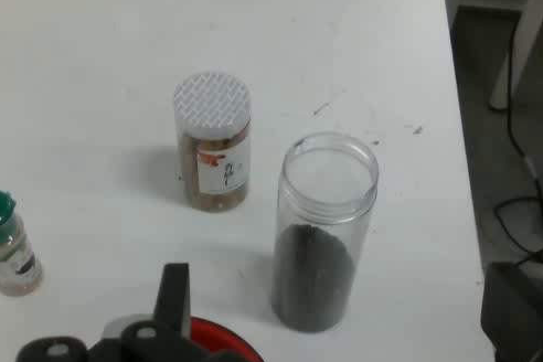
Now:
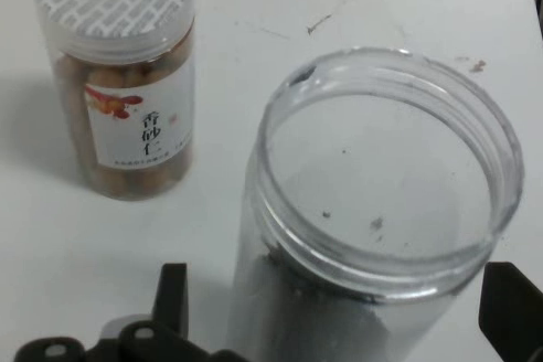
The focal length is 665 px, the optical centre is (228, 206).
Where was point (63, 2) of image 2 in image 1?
[189, 112]
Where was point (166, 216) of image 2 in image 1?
[234, 221]
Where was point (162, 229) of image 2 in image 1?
[233, 227]
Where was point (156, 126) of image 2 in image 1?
[231, 169]
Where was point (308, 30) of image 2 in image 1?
[314, 112]
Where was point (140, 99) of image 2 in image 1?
[224, 156]
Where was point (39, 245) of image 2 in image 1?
[166, 237]
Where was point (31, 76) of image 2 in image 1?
[154, 146]
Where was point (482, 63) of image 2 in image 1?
[420, 128]
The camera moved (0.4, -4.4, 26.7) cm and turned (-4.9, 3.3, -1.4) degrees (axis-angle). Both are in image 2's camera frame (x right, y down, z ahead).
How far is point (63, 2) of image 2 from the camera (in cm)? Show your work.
In image 1: (189, 112)
Lens distortion: small
Corrected for the turn = (189, 112) rotated by (4.9, -3.3, 1.4) degrees = (153, 51)
Disparity in x = 153 - 63 = 90 px
Pixels from centre = 153 - 228 = -75 px
Depth = (focal length * move right - pixels from centre * move ahead) / disparity = (665 * 0.4 - (-75) * 26.7) / 90 = (266 - (-2002.5)) / 90 = 2268.5 / 90 = 25.2 cm
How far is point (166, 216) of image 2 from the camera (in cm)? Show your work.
In image 1: (234, 221)
Lens distortion: small
Corrected for the turn = (234, 221) rotated by (4.9, -3.3, 1.4) degrees = (196, 164)
Disparity in y = 164 - 216 = -52 px
Pixels from centre = 164 - 206 = -42 px
Depth = (focal length * move down - pixels from centre * move ahead) / disparity = (665 * (-4.4) - (-42) * 26.7) / (-52) = (-2926 - (-1121.4)) / (-52) = -1804.6 / (-52) = 34.7 cm
